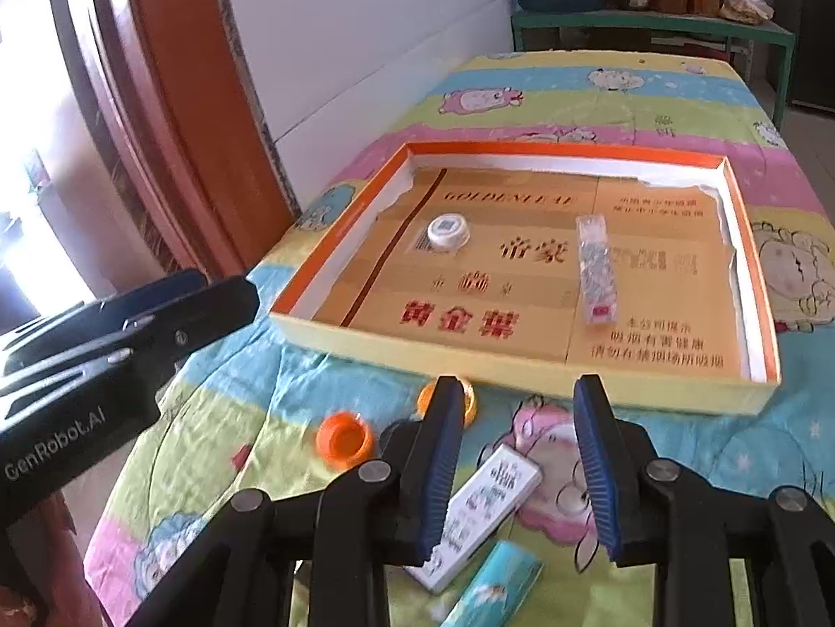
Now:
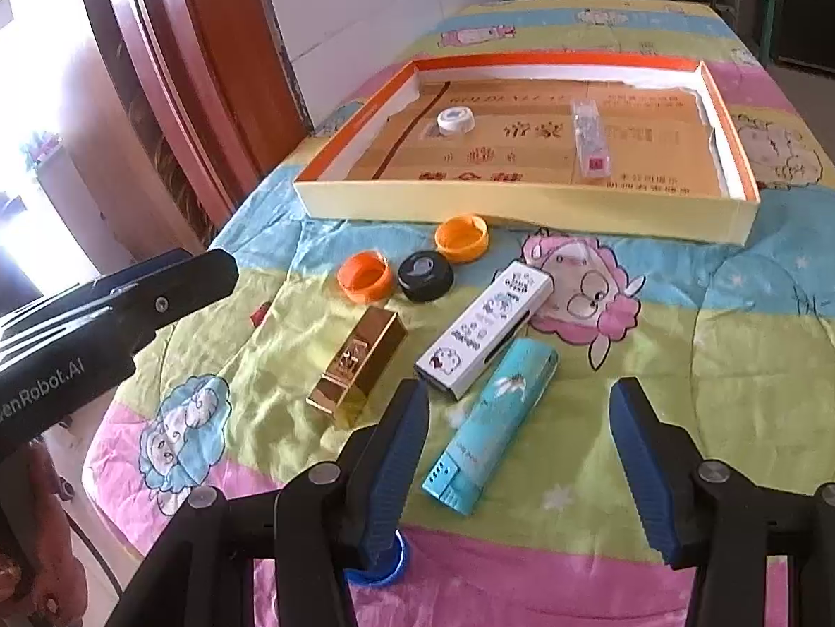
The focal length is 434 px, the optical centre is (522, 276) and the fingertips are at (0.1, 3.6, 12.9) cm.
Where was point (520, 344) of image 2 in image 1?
[503, 547]
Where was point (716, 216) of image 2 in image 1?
[731, 393]
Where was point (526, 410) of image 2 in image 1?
[505, 618]
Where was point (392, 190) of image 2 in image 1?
[374, 343]
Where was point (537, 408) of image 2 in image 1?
[517, 613]
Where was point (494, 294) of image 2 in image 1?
[479, 487]
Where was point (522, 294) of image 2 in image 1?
[508, 490]
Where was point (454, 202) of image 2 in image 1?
[441, 362]
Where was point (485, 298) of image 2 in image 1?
[469, 490]
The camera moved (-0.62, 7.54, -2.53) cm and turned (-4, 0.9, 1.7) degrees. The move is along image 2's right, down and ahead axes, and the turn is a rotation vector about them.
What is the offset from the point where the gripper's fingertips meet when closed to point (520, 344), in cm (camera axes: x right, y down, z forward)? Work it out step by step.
In image 1: (503, 547)
Lens distortion: too large to triangulate
Depth ≈ 19.3 cm
Right of the camera = (x − centre x) × depth ÷ focal length = (520 − 522) × 19.3 ÷ 434 = -0.1 cm
Down from the camera = (y − centre y) × depth ÷ focal length = (344 − 276) × 19.3 ÷ 434 = 3.0 cm
Offset = (right, down, depth) − fingertips = (-0.1, 3.0, 19.3) − (0.1, 3.6, 12.9) = (-0.2, -0.6, 6.4) cm
Would the fingertips close on that exact spot? no
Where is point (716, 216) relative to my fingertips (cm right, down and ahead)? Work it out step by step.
In image 1: (731, 393)
Lens distortion: too large to triangulate
Depth ≈ 22.1 cm
Right of the camera ≈ 10.7 cm
Down from the camera ≈ -3.3 cm
Offset = (right, down, depth) − fingertips = (10.7, -3.3, 22.1) − (0.1, 3.6, 12.9) = (10.6, -6.9, 9.2) cm
Would the fingertips close on that exact spot? no
